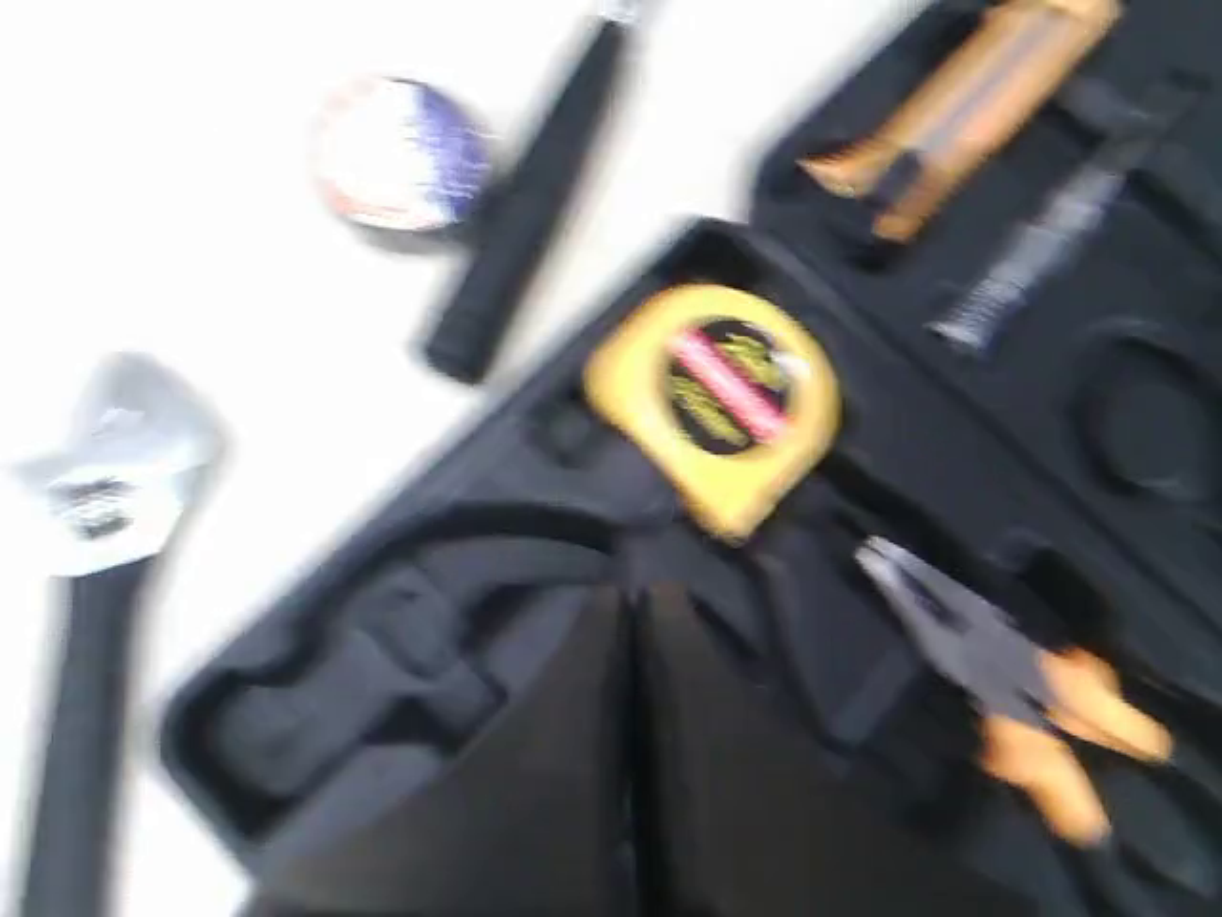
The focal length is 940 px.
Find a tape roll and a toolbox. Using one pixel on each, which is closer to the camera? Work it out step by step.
Tape roll: at (398, 149), depth ≈ 30.9 cm
Toolbox: at (344, 705), depth ≈ 23.6 cm
Compare the depths: 23.6 < 30.9
Closer to the camera: toolbox
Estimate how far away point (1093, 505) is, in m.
0.27
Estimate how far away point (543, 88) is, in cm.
32.3
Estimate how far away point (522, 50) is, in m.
0.33
